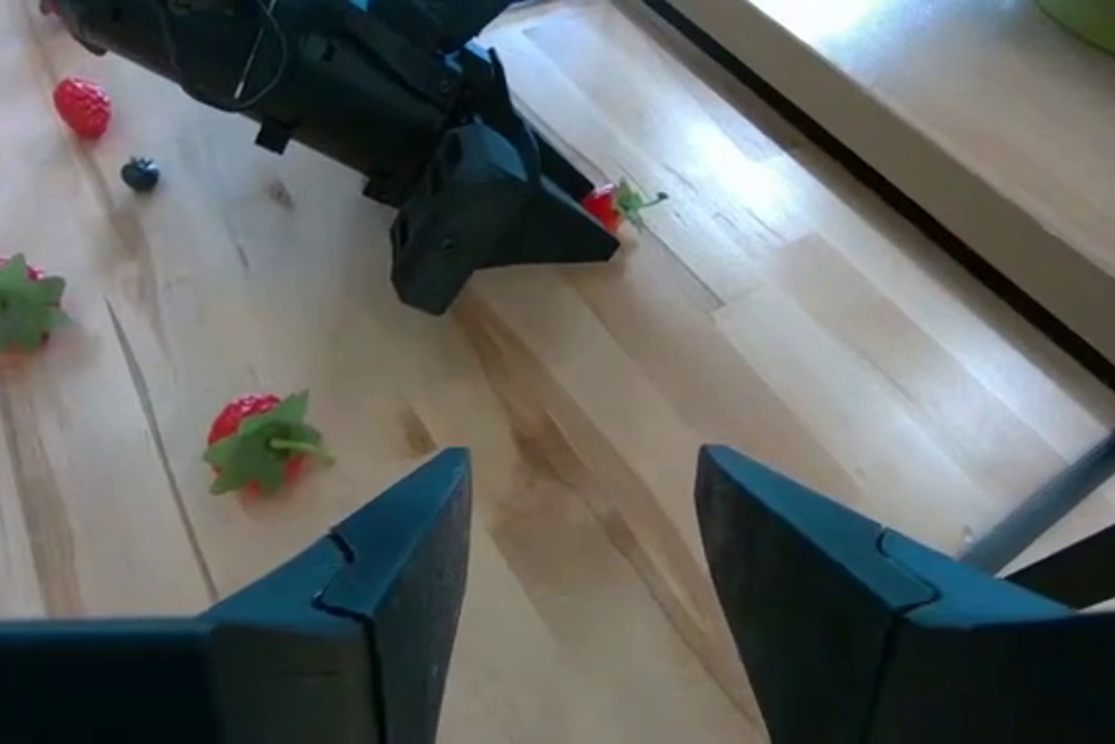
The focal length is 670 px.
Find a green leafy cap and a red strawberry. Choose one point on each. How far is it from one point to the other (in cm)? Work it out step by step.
Green leafy cap: at (9, 313), depth: about 23.9 cm
Red strawberry: at (81, 102), depth: about 31.5 cm
Gap in the image plane: about 10.9 cm
Depth gap = 31.5 - 23.9 = 7.6 cm
Total distance = sqrt(gap in the image plane^2 + depth gap^2) = sqrt(10.9^2 + 7.6^2) = 13.3 cm
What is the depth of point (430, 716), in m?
0.08
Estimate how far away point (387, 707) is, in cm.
6.2
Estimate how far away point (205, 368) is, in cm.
25.7
